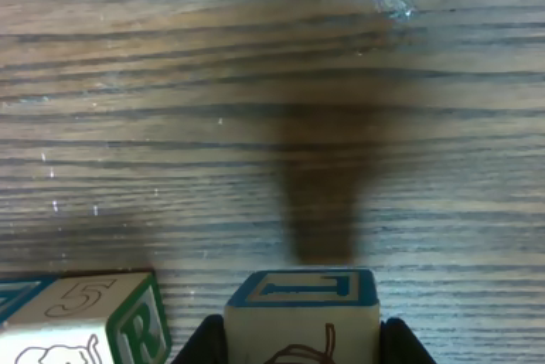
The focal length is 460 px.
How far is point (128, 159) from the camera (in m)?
0.13
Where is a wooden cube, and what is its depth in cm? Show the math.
Pixel: (300, 315)
Edges: (229, 351), (377, 349)
Apparent size = √((377 − 229)² + (351 − 349)²) = 148 px
Actual size ≈ 2.7 cm
Distance from the camera = focal length × actual size / apparent size = 460 × 2.7 / 148 = 8.4 cm
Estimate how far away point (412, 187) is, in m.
0.13
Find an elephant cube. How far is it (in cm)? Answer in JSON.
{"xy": [87, 339], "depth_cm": 11.5}
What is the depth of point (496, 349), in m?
0.14
